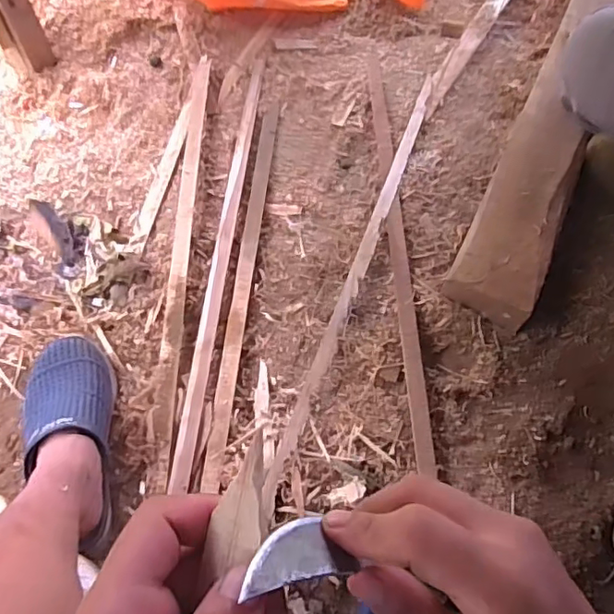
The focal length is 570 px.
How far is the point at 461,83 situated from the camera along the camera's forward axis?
1.003 metres

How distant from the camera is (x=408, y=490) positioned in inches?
9.49

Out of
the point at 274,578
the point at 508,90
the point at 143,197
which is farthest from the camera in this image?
the point at 508,90

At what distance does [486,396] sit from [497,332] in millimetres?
93

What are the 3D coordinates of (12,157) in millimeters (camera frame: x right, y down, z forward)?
(-474, -241, 956)

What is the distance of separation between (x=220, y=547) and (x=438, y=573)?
0.260 feet

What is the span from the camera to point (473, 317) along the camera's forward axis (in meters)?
0.777

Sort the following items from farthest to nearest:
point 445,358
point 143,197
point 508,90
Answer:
point 508,90, point 143,197, point 445,358

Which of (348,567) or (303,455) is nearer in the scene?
(348,567)

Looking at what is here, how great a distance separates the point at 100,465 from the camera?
649 mm

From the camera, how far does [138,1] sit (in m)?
1.054

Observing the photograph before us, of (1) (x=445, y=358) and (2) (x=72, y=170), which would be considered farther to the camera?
(2) (x=72, y=170)

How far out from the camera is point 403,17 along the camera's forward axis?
110.2 cm

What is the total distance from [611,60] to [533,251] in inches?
10.59

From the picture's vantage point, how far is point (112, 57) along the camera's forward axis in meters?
1.010

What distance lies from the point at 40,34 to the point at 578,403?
40.23 inches

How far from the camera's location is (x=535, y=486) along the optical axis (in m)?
0.678

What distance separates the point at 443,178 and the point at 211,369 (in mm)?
472

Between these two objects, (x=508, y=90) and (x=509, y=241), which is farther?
(x=508, y=90)

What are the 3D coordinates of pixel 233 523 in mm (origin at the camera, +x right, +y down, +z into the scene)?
(-26, 79, 206)

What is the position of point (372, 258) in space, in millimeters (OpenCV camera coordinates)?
(98, -72, 833)

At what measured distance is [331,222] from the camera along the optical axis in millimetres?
869

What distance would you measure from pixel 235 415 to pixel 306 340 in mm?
139
